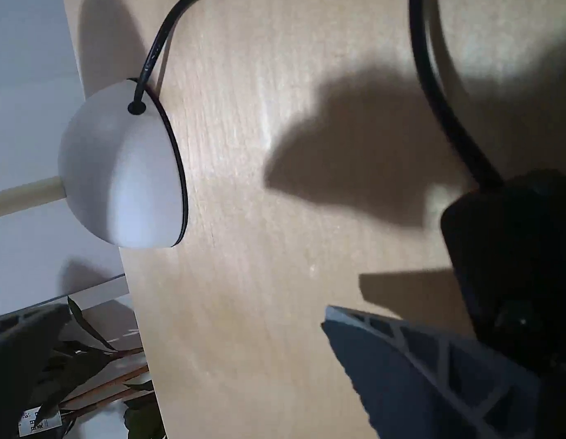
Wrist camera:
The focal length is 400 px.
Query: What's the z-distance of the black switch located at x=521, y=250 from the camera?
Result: around 7.7 cm
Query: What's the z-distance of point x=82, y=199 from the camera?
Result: around 22.3 cm
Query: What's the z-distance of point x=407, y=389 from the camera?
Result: around 8.3 cm
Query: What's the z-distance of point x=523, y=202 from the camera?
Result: around 7.4 cm
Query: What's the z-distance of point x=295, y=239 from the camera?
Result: around 15.9 cm
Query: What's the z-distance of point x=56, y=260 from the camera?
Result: around 137.0 cm
